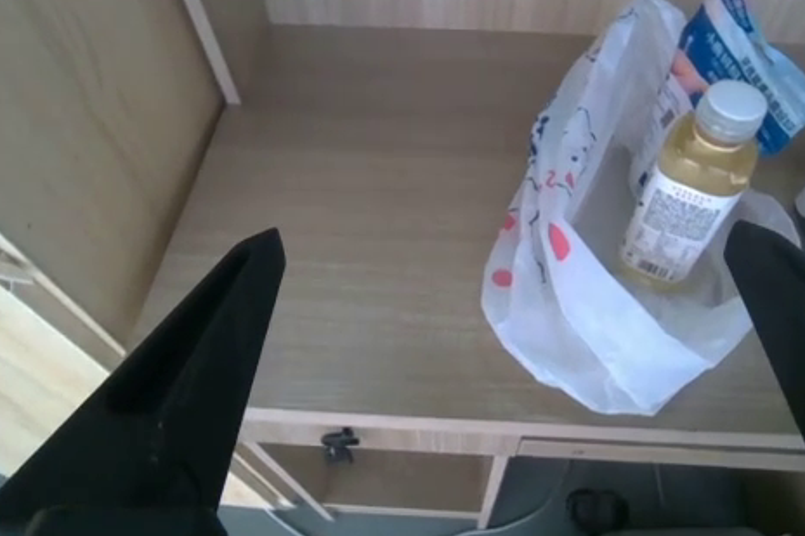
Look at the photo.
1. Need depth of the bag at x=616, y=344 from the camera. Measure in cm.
around 38.8 cm
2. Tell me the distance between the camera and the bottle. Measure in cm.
around 38.5 cm
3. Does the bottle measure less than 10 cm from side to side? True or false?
true
